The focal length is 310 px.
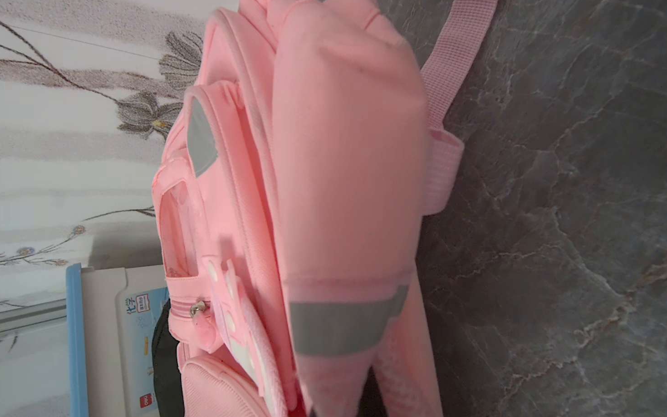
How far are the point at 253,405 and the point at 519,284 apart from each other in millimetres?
138

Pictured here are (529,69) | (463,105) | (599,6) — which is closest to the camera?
(599,6)

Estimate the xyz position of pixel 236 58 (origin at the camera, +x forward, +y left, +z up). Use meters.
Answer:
(0.113, 0.036, 0.052)

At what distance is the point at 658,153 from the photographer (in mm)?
102

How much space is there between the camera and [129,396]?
1.627ft

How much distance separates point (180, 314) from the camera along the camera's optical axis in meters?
0.241

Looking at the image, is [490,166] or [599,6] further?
[490,166]

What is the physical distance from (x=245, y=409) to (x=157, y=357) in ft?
1.538

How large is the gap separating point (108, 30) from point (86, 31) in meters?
0.020

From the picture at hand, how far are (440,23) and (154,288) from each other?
0.621 metres

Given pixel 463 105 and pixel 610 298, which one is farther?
pixel 463 105

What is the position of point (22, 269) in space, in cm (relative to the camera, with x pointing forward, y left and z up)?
(59.7, 58.0, -10.5)

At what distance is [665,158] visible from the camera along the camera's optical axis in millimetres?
100

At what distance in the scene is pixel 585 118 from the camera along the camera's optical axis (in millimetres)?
116

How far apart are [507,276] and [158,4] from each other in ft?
1.349

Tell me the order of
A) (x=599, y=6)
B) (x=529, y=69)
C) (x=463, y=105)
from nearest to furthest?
(x=599, y=6)
(x=529, y=69)
(x=463, y=105)

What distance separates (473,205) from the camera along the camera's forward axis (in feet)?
0.514

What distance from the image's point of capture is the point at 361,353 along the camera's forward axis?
7.3 centimetres

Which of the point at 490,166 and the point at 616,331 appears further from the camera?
the point at 490,166

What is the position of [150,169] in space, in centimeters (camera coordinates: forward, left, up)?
(51.9, 30.3, 6.2)

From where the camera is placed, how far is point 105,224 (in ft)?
1.919

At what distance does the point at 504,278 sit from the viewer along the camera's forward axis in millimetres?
148

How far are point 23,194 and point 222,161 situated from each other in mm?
532
